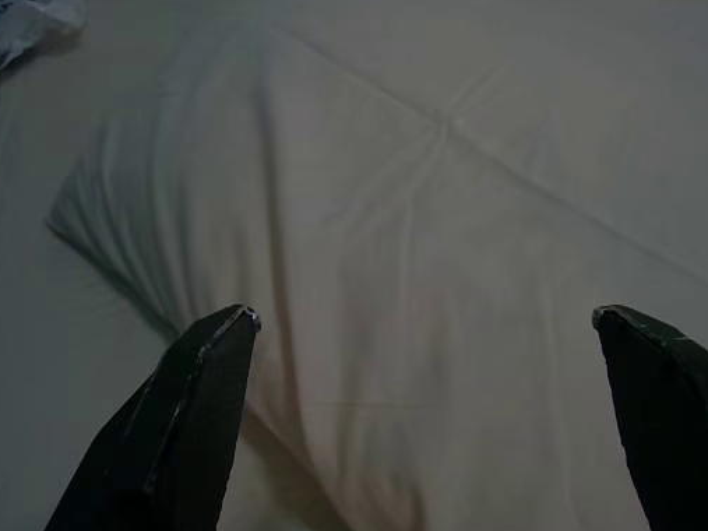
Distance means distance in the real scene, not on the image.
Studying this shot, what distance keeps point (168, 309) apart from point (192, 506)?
0.30 meters

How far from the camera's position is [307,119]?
1.095 ft

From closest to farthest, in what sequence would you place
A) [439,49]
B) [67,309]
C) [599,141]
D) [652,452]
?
1. [652,452]
2. [599,141]
3. [439,49]
4. [67,309]

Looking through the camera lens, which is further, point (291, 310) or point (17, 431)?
point (17, 431)

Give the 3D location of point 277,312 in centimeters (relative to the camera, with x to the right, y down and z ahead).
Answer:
(-3.9, 2.4, 29.3)

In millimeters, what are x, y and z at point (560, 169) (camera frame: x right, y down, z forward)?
(107, -50, 289)

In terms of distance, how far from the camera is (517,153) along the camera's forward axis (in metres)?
0.30

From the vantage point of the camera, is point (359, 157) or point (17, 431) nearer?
point (359, 157)

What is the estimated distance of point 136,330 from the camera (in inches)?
16.29

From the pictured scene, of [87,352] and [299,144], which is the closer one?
[299,144]

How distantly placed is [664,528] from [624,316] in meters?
0.03

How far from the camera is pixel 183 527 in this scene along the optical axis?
0.243ft

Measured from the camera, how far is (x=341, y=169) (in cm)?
31.4

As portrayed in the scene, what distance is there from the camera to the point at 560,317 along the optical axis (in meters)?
0.25

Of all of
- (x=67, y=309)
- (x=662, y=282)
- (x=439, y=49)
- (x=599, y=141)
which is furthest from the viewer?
(x=67, y=309)

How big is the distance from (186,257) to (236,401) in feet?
0.82

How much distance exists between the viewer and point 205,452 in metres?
0.08

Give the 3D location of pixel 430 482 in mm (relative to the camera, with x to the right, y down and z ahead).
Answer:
(32, 91, 238)

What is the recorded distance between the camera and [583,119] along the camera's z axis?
1.021 ft

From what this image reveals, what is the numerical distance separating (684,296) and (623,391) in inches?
6.67

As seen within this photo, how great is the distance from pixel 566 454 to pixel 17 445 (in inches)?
13.56

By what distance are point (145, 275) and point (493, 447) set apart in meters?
0.25

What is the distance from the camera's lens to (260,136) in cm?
33.7
